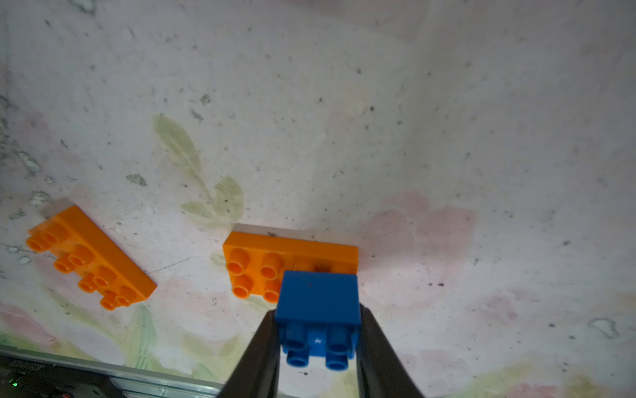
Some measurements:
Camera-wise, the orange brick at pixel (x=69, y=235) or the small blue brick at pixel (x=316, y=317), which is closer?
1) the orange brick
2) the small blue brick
2
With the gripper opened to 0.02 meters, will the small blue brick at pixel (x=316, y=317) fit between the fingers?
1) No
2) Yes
1
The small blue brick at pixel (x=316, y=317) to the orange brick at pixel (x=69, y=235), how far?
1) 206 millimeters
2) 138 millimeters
2
